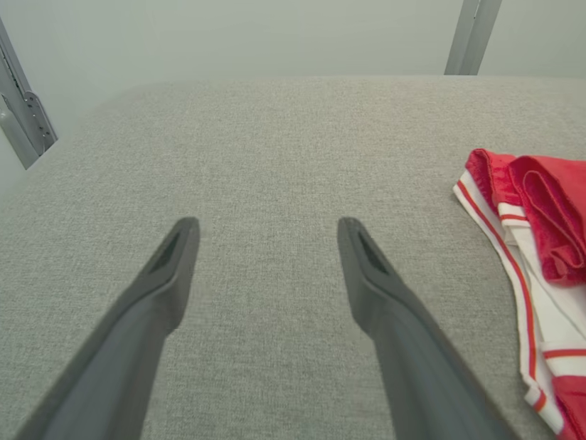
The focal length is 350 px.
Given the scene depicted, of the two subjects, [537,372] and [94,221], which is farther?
[94,221]

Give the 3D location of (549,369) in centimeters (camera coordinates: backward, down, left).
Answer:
(-18.3, 7.5, -12.8)

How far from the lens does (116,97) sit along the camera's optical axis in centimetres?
45.9

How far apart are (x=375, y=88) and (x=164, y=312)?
0.41 meters

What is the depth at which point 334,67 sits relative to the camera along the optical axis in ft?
2.45

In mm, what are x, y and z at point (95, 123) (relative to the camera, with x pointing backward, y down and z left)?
(-385, -115, 234)

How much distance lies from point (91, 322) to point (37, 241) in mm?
93

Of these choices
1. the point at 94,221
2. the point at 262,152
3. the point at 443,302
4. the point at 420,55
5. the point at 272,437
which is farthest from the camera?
the point at 420,55

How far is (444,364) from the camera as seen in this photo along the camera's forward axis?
65mm

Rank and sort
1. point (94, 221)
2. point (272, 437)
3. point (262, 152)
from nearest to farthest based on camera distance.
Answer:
point (272, 437) < point (94, 221) < point (262, 152)

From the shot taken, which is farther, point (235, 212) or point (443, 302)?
point (235, 212)

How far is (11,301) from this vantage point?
0.20 meters

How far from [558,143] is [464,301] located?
20.9 centimetres

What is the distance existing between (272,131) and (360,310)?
274mm

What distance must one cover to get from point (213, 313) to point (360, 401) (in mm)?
90

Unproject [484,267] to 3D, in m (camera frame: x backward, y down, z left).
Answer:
(-0.224, 0.029, -0.117)

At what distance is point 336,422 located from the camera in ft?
0.56

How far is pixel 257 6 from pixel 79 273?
2.126 ft

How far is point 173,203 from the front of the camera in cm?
25.9

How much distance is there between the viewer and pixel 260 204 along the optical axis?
259 millimetres

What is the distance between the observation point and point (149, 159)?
0.30 meters

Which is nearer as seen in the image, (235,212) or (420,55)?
(235,212)

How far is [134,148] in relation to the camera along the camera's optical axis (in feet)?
1.06
